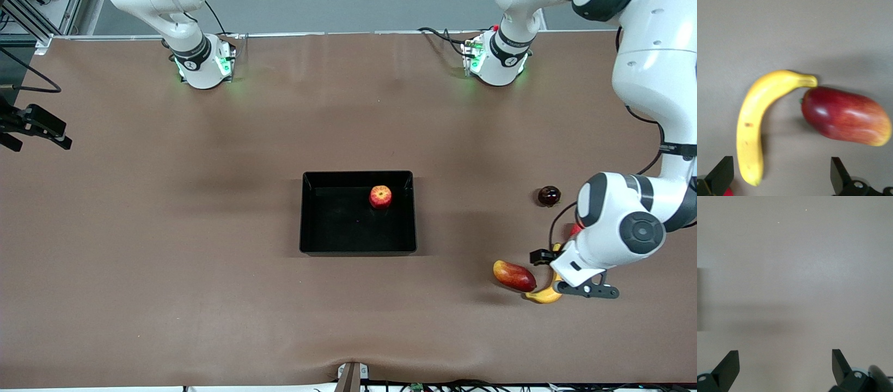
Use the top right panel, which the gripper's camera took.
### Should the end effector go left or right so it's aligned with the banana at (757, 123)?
Left, judging by the image.

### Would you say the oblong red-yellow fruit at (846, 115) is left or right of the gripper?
Right.

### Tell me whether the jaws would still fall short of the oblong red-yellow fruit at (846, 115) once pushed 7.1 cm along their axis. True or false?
false

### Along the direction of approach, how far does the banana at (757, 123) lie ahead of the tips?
About 0.068 m, forward only.

